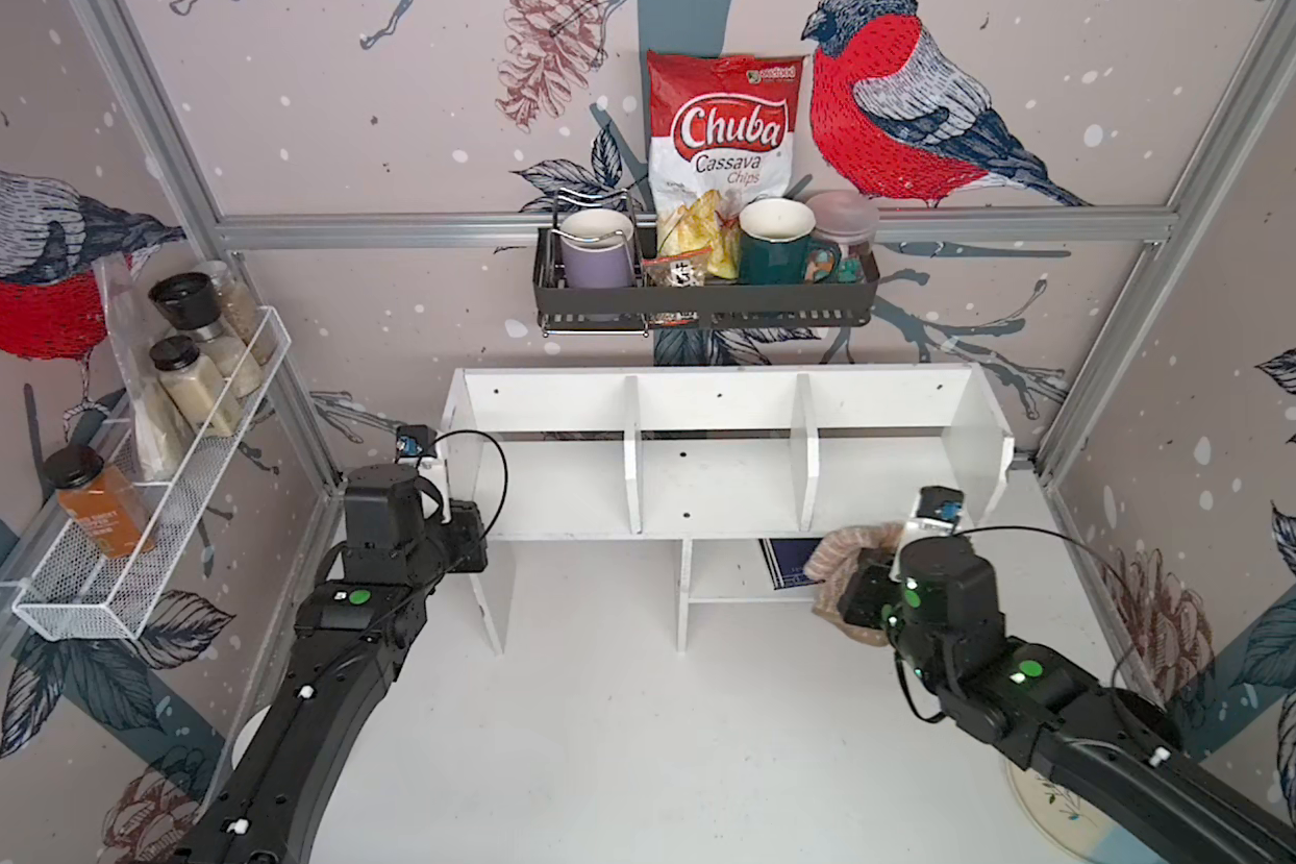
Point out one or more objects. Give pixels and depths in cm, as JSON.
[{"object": "white wire spice rack", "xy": [91, 587], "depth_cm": 69.8}, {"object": "green mug", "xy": [777, 243], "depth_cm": 81.6}, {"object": "yellow snack packet", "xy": [699, 238], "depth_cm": 86.1}, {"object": "pink lidded jar", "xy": [847, 218], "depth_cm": 86.0}, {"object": "lilac mug", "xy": [598, 242], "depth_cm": 80.5}, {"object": "orange spice jar", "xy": [107, 508], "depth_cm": 67.4}]
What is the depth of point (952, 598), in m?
0.57
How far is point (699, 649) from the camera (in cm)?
101.7
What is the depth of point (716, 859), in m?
0.86
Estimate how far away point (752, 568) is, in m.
0.95
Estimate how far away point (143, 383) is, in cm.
72.8
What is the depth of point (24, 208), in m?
0.69
